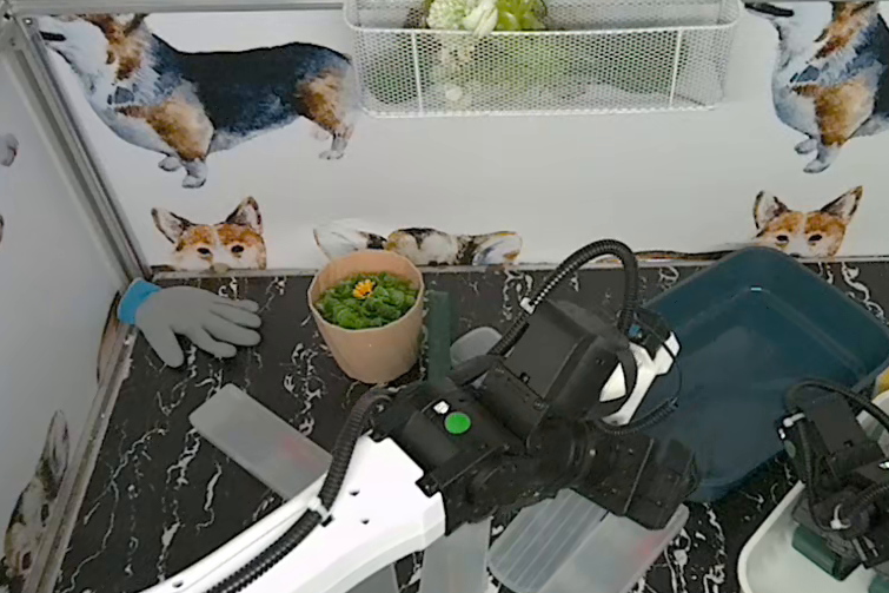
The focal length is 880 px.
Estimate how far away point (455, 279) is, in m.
1.238
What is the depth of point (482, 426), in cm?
52.1
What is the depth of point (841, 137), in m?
1.138
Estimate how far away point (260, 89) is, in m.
1.070
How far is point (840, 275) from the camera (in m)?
1.240
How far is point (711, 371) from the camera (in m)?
1.237
